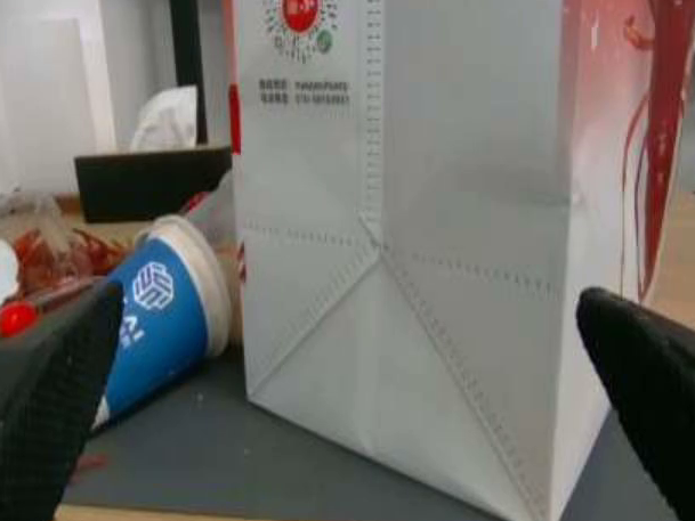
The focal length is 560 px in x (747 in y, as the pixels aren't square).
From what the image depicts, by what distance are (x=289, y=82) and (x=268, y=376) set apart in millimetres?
133

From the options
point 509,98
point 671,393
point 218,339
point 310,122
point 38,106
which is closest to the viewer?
point 671,393

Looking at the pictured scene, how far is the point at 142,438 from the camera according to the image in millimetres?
325

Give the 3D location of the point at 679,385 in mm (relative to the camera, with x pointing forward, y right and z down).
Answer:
(96, 55, 16)

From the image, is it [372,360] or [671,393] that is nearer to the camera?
[671,393]

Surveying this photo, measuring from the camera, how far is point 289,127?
292 mm

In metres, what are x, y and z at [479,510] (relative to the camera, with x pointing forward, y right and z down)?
(0.263, 0.061, 0.088)

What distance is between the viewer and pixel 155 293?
348 millimetres

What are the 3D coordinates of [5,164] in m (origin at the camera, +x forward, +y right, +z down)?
(0.889, -0.581, -0.122)

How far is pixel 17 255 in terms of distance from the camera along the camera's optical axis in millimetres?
474

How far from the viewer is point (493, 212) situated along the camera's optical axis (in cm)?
23.5

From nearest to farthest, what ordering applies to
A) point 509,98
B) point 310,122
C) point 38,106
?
point 509,98
point 310,122
point 38,106

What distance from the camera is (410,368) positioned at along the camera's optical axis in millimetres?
275

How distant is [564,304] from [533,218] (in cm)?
2.8

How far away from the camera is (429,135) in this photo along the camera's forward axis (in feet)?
0.814

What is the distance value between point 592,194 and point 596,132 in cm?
1.9

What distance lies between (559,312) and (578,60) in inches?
2.81

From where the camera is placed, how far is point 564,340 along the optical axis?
0.226 metres

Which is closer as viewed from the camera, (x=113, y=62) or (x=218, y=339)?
(x=218, y=339)

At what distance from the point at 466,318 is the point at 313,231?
0.089 metres

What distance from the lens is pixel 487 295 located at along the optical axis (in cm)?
24.2

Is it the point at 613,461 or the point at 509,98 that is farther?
the point at 613,461

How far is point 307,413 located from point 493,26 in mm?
187
